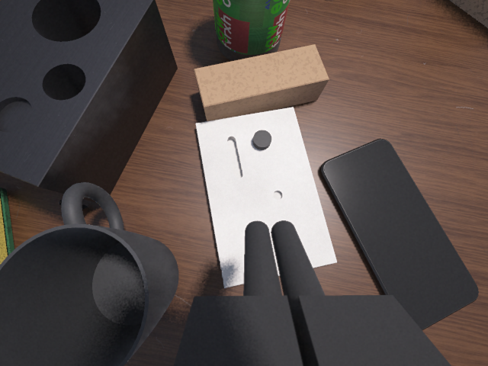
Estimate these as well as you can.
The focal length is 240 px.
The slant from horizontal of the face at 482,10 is 90°.
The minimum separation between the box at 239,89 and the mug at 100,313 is 101 mm.
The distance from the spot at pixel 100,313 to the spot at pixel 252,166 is 168 mm.
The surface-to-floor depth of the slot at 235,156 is 7 mm.
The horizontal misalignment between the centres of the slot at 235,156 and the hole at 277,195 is 52 mm.
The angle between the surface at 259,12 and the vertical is 0°.
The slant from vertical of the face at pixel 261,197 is 90°.
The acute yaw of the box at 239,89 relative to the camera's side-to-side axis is 15°.
